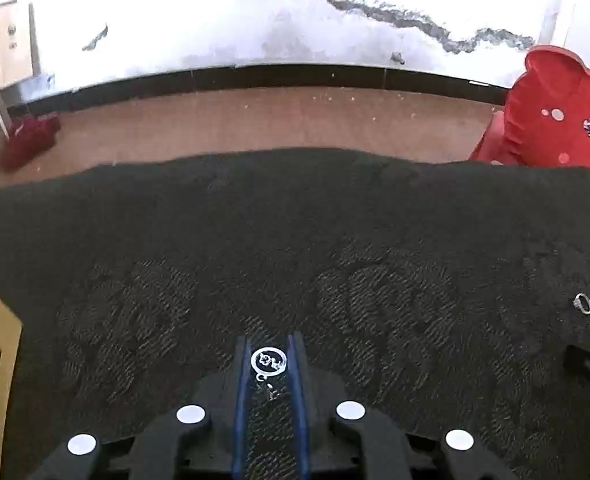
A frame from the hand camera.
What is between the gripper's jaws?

A small round silver pendant is between the gripper's jaws.

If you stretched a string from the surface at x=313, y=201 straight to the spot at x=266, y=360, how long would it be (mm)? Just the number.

157

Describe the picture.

A gripper reaches over a dark patterned cloth towards a small round silver pendant, with a red chair and a worn white wall in the background.

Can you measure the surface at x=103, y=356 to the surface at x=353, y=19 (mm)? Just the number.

1413

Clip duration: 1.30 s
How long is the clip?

The clip is 1.30 s long.

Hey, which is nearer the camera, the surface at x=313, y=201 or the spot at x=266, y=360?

spot at x=266, y=360

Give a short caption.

Gripper at a silver pendant on dark cloth

